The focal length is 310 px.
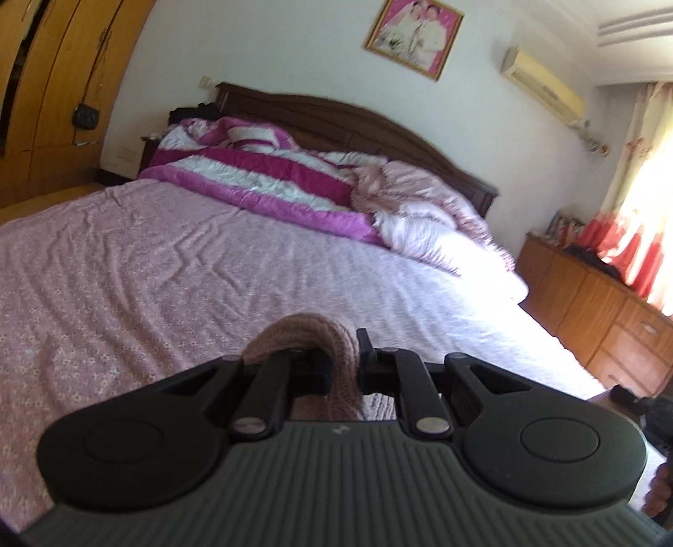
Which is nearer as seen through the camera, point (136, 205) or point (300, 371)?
point (300, 371)

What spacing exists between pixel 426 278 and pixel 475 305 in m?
0.213

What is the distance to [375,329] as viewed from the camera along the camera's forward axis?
611 mm

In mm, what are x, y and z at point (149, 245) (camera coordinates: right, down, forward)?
(-409, -25, 577)

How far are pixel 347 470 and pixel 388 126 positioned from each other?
2.179 meters

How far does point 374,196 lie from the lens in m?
1.463

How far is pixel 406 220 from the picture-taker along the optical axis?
1293mm

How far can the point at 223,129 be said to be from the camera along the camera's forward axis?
1710 millimetres

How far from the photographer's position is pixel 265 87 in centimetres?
192.8

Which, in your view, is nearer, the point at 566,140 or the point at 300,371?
the point at 300,371

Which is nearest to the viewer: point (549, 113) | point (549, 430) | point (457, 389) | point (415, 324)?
point (549, 430)

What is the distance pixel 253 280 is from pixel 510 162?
2315 mm

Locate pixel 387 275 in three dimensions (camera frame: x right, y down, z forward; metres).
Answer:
(0.148, 0.058, 0.998)

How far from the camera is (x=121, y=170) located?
6.629ft

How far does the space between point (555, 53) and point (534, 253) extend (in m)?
1.847

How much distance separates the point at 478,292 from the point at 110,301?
1306 mm

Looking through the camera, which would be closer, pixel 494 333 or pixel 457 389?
pixel 457 389

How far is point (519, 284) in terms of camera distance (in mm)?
1480

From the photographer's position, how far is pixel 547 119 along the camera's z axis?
6.682 ft

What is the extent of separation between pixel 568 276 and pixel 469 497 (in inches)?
92.53

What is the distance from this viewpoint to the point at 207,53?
1806 millimetres

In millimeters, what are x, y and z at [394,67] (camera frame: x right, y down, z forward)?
(384, -1361, 1919)

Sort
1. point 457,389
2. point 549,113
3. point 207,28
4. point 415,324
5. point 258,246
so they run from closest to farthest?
point 457,389, point 415,324, point 258,246, point 207,28, point 549,113
